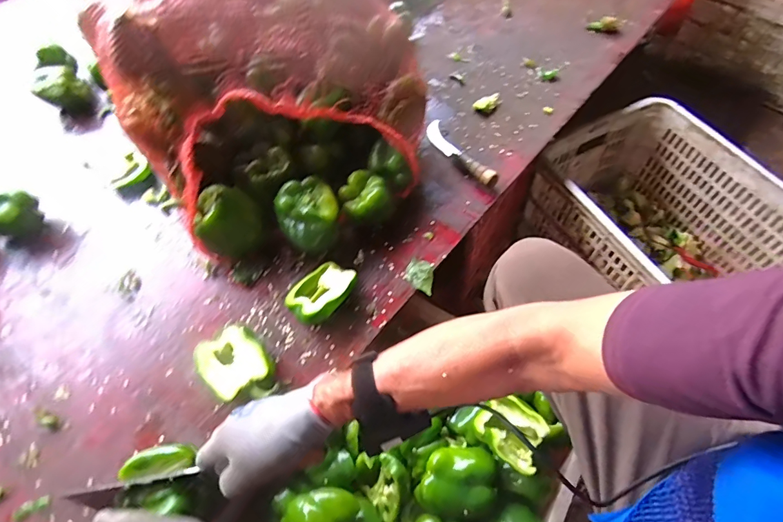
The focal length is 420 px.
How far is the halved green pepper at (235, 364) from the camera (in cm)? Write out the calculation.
Endpoints: (225, 327), (266, 396)
Physical size ≈ 9.9 cm
Apparent size = √((266 - 225)² + (396 - 327)²) = 80 px
Depth = focal length · physical size / apparent size = 420 · 9.9 / 80 = 52.0 cm
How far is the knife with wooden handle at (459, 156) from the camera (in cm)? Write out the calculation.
Endpoints: (428, 124), (494, 186)
Physical size ≈ 15.3 cm
Apparent size = √((494 - 428)² + (186 - 124)²) = 91 px
Depth = focal length · physical size / apparent size = 420 · 15.3 / 91 = 70.6 cm
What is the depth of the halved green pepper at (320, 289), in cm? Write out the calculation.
Endpoints: (300, 322), (353, 269)
Physical size ≈ 10.1 cm
Apparent size = √((353 - 300)² + (322 - 269)²) = 75 px
Depth = focal length · physical size / apparent size = 420 · 10.1 / 75 = 56.6 cm
